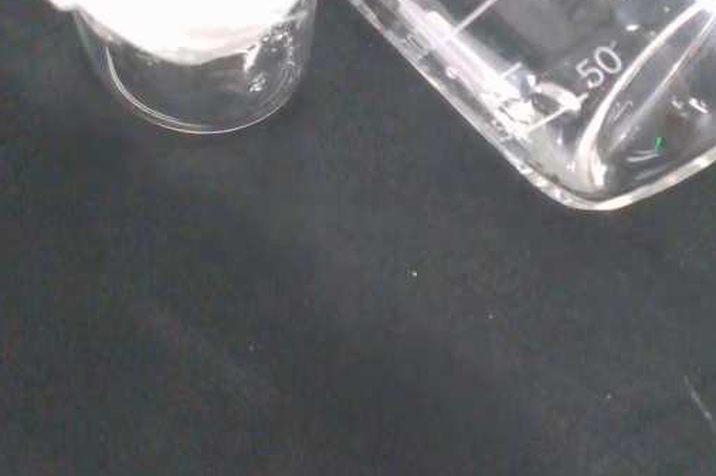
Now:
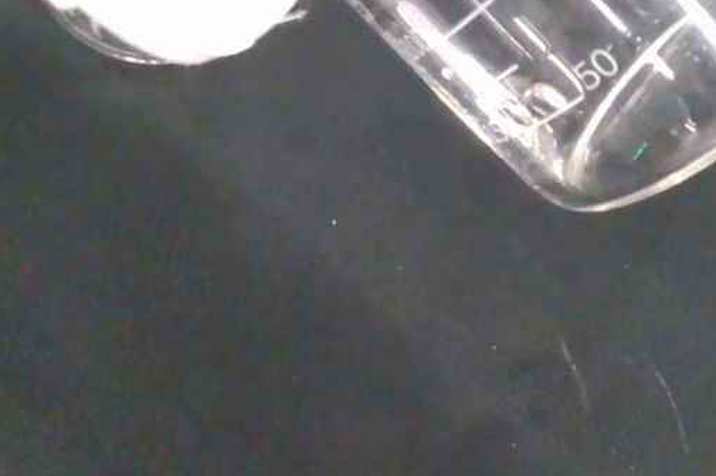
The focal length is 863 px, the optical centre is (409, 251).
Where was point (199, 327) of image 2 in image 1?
[278, 397]
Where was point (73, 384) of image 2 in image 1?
[149, 467]
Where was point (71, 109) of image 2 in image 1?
[136, 185]
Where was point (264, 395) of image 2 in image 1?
[353, 467]
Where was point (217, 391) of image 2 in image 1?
[302, 465]
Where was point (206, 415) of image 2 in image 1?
out of view
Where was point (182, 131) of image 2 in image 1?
[248, 195]
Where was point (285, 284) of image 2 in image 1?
[367, 343]
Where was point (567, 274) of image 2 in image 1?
[684, 308]
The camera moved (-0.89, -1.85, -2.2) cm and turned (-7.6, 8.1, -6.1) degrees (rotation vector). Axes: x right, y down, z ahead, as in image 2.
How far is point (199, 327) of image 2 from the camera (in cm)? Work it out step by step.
Match in image 1: (278, 397)
Lens distortion: small
Corrected for the turn = (278, 397) rotated by (7.6, -8.1, 6.1) degrees = (143, 263)
Parallax in y = 263 - 327 = -64 px
Pixels from centre = 263 - 251 = 12 px
Depth = (focal length · move down - pixels from centre · move ahead) / parallax = (863 · (-1.85) - 12 · (-2.2)) / (-64) = (-1596.55 - (-26.4)) / (-64) = -1570.15 / (-64) = 24.5 cm
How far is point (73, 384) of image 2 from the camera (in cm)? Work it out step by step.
Match in image 1: (149, 467)
Lens distortion: small
Corrected for the turn = (149, 467) rotated by (7.6, -8.1, 6.1) degrees = (0, 321)
Parallax in x = 0 - 73 = -73 px
Pixels from centre = 0 - 409 = -409 px
Depth = (focal length · move right - pixels from centre · move ahead) / parallax = (863 · (-0.89) - (-409) · (-2.2)) / (-73) = (-768.07 - 899.8) / (-73) = -1667.87 / (-73) = 22.8 cm
